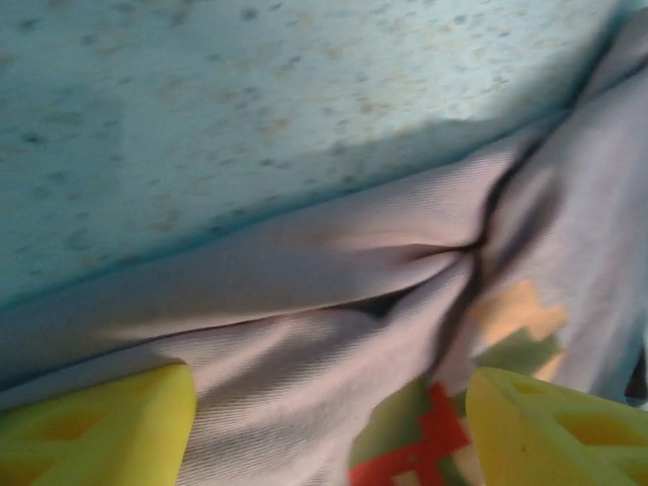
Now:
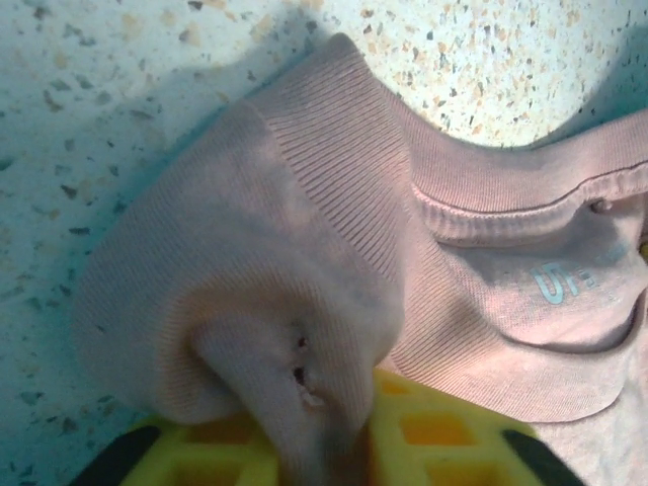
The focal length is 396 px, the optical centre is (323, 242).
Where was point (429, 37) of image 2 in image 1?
out of view
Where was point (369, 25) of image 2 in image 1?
out of view
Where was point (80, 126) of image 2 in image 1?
out of view
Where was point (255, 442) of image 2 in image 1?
on the gripper
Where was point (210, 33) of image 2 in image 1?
out of view
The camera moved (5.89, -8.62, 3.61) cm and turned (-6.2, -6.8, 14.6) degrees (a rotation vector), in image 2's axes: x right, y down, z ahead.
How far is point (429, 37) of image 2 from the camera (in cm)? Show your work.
In image 1: out of view, so can't triangulate
Depth by eye ~ 9.7 cm
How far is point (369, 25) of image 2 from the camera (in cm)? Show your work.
In image 1: out of view, so can't triangulate
Depth by eye ~ 8.7 cm
